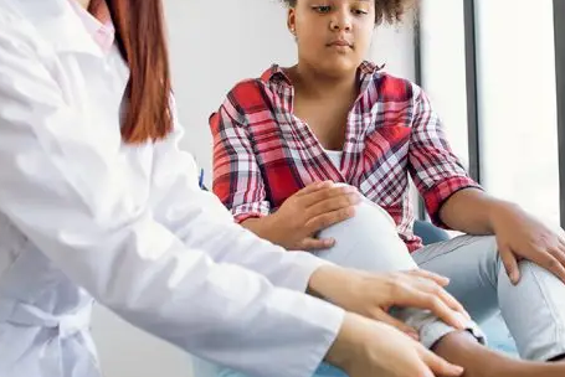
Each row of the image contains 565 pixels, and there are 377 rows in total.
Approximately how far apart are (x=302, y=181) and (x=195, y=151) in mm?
1637

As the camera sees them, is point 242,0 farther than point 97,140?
Yes

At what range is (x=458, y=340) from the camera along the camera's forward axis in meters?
0.88

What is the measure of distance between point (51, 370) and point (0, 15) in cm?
35

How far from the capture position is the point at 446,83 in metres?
3.00

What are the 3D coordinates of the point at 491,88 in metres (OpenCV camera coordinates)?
(0.61, -0.29, 2.53)

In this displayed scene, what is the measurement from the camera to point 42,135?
794 millimetres

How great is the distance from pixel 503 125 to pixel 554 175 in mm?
425

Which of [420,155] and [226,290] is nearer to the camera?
[226,290]

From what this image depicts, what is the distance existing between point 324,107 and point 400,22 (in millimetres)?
386

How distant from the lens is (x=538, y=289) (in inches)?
39.9

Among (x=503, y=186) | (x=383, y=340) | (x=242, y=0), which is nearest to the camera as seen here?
(x=383, y=340)

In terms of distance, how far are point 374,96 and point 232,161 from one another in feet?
0.96

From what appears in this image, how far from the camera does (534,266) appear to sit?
3.50ft

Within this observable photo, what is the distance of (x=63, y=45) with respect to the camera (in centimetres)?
93

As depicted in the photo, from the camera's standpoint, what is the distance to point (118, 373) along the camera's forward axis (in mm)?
3111

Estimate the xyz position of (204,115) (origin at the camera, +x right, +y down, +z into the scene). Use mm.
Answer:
(-278, -263, 3195)

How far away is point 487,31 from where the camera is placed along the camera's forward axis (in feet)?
8.29

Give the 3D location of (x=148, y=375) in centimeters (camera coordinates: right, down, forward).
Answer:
(-46, 64, 310)

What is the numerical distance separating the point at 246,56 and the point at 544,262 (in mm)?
2257

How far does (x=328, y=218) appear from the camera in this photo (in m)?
1.17

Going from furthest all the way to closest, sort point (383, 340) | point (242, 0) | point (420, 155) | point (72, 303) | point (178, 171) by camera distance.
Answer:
point (242, 0), point (420, 155), point (178, 171), point (72, 303), point (383, 340)

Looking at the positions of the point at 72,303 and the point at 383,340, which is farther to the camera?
the point at 72,303
